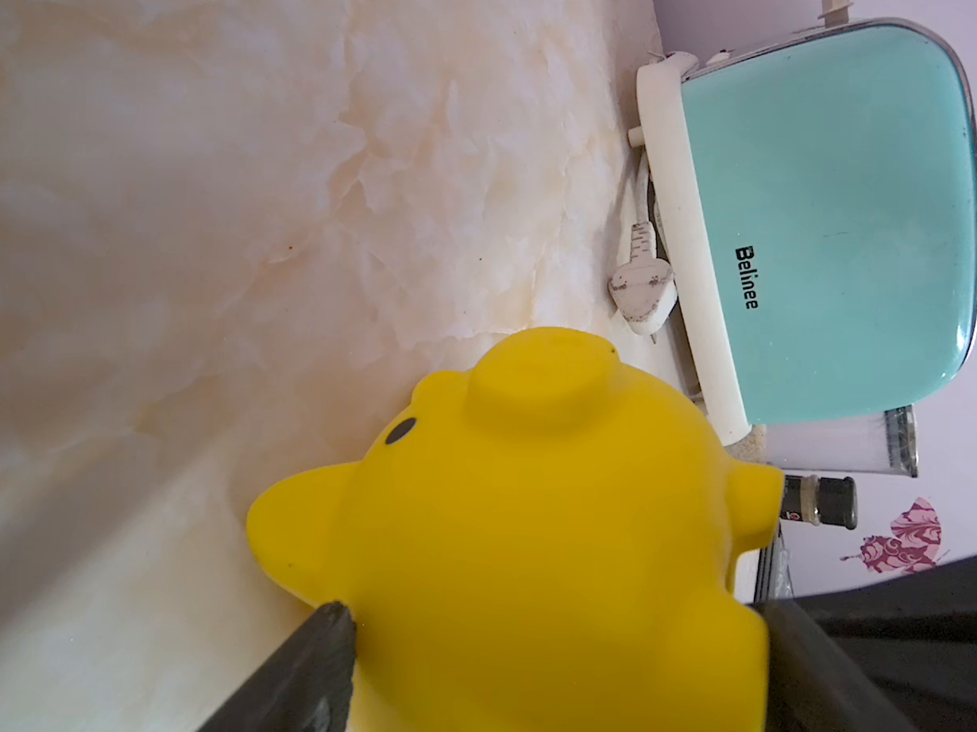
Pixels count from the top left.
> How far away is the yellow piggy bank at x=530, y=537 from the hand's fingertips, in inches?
0.7
